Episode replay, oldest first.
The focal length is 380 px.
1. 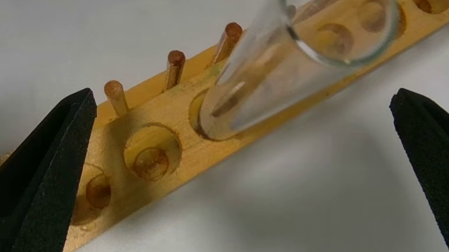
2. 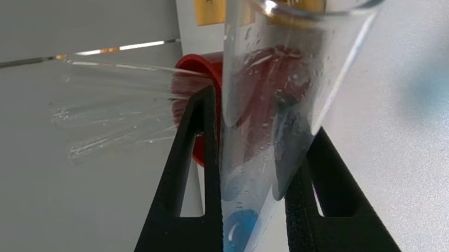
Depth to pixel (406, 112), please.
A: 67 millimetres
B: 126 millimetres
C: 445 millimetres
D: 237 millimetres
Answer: D
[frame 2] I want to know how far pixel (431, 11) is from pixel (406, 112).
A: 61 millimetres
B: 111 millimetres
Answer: A
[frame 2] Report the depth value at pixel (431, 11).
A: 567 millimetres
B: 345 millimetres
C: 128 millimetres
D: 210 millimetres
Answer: D
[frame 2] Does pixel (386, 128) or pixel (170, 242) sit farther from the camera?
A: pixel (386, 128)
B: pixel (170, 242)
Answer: A
